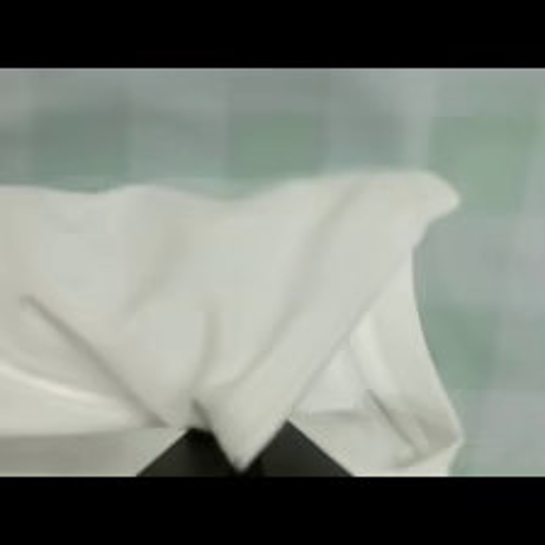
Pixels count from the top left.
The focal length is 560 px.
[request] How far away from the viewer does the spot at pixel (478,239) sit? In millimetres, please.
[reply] Approximately 244 mm.
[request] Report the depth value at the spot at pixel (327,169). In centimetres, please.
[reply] Approximately 23.9 cm.
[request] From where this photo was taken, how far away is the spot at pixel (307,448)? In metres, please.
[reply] Approximately 0.148 m.
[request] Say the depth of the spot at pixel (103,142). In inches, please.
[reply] Approximately 9.5 in.
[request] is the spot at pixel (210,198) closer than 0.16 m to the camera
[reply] No.
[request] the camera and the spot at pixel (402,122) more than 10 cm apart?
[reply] Yes.
